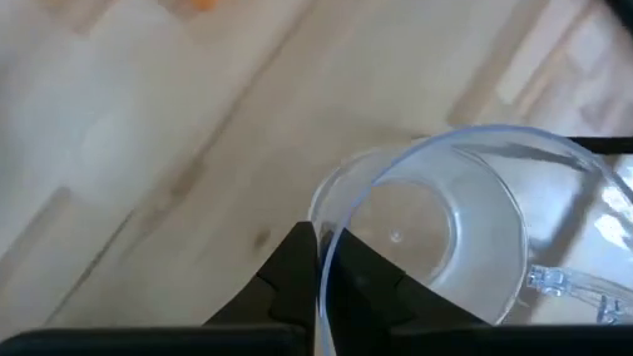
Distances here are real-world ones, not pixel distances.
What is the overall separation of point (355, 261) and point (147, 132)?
0.217m

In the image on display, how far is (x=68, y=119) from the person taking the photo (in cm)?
24.2

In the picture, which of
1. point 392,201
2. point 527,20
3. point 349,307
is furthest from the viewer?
point 527,20

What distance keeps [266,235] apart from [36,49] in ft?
0.618

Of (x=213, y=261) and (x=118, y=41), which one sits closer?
(x=118, y=41)

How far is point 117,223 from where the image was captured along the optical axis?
10.09 inches

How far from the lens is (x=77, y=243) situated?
0.248 m

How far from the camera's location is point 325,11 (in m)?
0.299

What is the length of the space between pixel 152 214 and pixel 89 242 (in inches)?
1.64

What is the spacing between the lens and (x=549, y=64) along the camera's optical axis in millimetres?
380

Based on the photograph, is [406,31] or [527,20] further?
[527,20]

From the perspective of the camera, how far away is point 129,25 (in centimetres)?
25.1

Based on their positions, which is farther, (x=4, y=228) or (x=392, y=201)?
(x=4, y=228)

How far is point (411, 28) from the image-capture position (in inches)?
12.83

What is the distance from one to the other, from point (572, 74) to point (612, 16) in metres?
0.076

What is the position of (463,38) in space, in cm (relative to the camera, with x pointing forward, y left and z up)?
(34.4, -12.1, 11.6)

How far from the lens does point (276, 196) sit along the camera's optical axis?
0.966 ft

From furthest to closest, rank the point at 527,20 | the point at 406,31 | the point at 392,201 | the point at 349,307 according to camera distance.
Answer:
the point at 527,20, the point at 406,31, the point at 392,201, the point at 349,307

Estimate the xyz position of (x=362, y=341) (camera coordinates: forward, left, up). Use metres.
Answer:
(0.075, -0.008, -0.029)

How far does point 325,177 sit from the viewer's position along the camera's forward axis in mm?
307

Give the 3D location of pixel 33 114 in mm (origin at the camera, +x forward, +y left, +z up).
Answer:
(234, 172, 38)

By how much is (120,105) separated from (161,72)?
3.4cm

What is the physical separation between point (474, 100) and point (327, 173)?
146 mm
